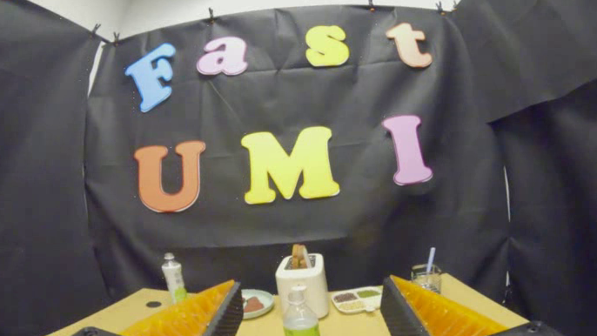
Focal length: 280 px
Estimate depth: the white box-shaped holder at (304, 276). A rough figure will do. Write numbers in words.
Sixty-four centimetres
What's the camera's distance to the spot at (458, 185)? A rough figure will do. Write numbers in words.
Ninety-nine centimetres
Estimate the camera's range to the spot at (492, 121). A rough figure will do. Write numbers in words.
Ninety-nine centimetres
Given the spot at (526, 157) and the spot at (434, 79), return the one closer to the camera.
The spot at (526, 157)
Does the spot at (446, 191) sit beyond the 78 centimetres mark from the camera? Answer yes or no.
Yes
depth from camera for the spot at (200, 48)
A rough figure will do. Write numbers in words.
One hundred fourteen centimetres
